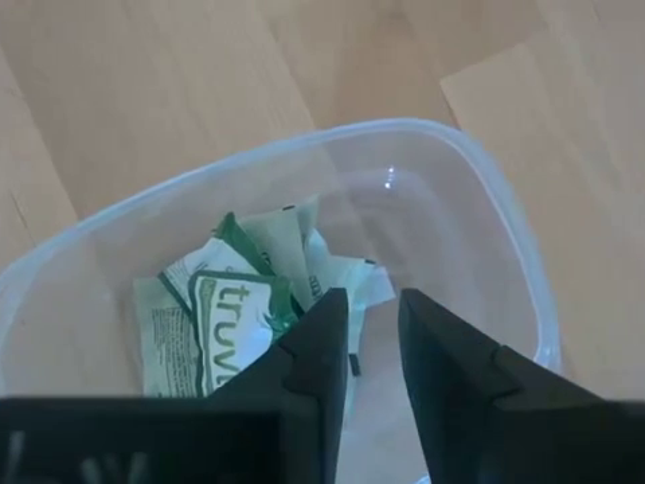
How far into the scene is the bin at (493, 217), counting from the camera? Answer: about 15.7 cm
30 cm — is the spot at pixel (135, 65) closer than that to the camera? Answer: yes
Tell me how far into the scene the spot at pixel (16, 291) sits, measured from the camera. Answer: about 15.9 cm
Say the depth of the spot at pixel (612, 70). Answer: about 15.8 cm
